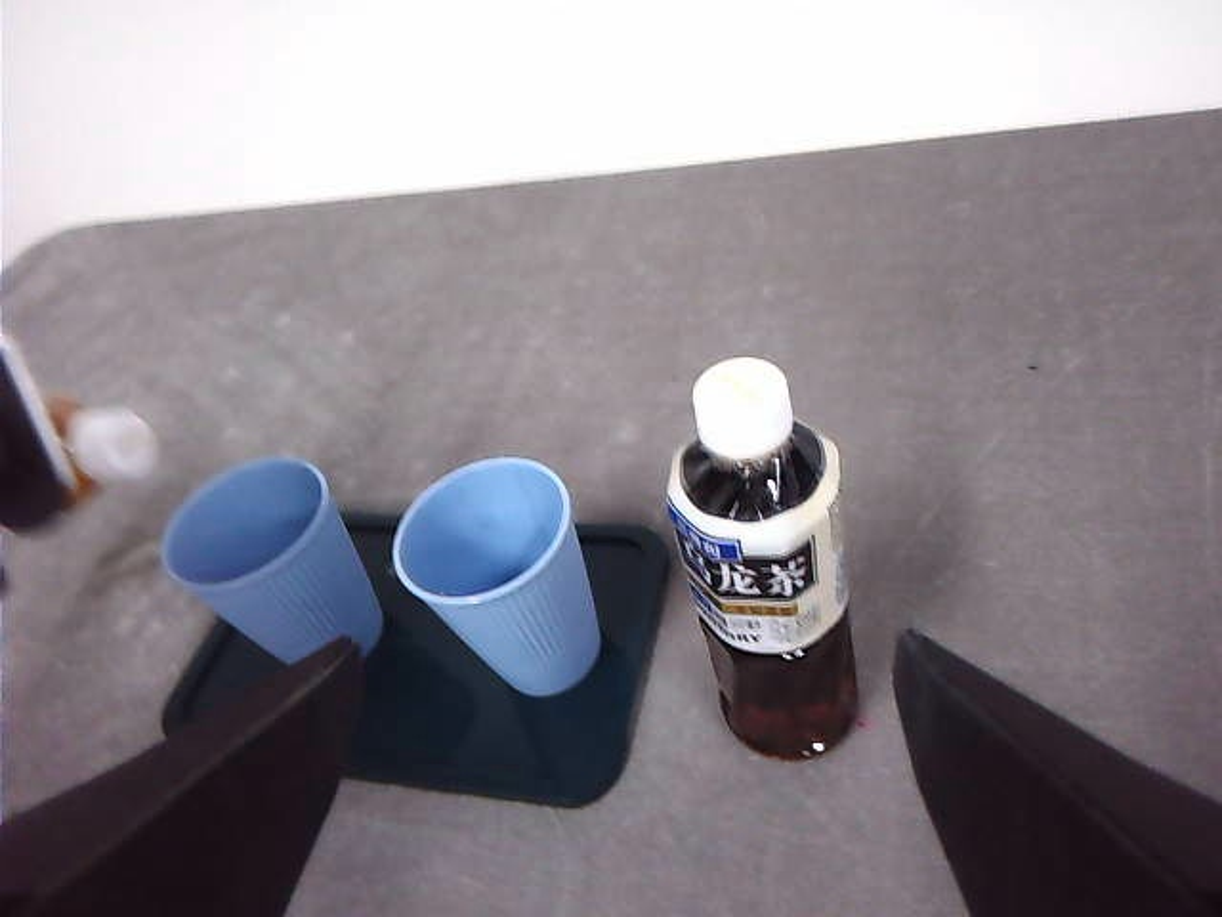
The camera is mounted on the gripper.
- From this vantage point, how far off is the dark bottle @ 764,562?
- It's about 11.2 inches away.
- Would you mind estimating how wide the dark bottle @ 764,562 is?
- 2.2 inches, roughly.
